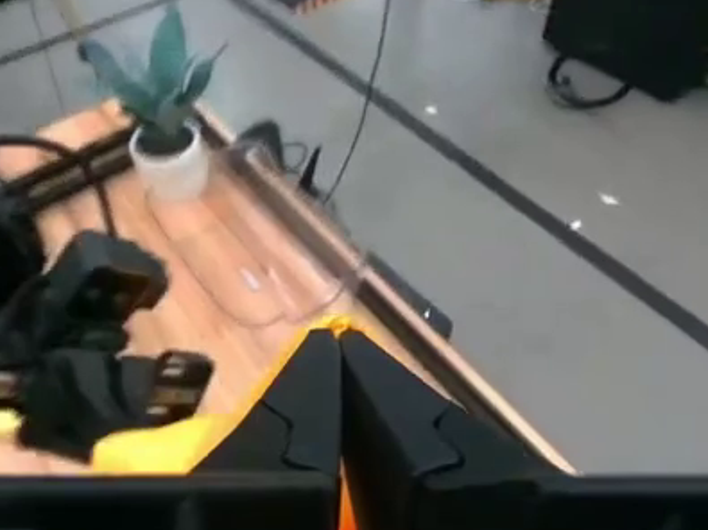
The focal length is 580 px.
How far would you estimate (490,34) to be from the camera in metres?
2.725

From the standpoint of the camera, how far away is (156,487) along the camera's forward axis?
3.5 cm

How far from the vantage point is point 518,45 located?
8.763 ft

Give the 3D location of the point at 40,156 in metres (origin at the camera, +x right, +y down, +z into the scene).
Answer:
(-0.490, -0.169, 0.856)

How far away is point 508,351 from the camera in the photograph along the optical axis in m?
1.686

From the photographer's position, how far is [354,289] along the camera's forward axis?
0.700 m

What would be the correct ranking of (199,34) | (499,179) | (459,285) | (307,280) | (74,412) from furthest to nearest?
(199,34) > (499,179) > (459,285) > (307,280) > (74,412)

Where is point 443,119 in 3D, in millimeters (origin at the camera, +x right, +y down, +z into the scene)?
(347, -578, 2333)

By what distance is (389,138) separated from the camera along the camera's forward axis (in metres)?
2.248

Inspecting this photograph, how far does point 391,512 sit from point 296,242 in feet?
2.337

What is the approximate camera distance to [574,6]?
244.2cm

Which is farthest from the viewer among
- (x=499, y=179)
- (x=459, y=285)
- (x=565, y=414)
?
(x=499, y=179)

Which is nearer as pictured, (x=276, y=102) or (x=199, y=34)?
(x=276, y=102)

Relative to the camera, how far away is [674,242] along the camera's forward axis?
6.425 ft

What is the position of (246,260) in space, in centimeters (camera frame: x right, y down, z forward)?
(-14.3, -0.6, 75.6)

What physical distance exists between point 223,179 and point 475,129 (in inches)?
64.49

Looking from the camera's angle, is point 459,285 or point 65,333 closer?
point 65,333

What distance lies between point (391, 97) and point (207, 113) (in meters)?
1.616

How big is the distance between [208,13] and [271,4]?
1.056ft

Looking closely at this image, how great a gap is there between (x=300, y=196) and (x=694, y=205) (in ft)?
5.711

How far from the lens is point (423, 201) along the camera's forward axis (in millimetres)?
2045

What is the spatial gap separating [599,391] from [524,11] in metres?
1.984

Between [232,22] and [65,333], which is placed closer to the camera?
[65,333]
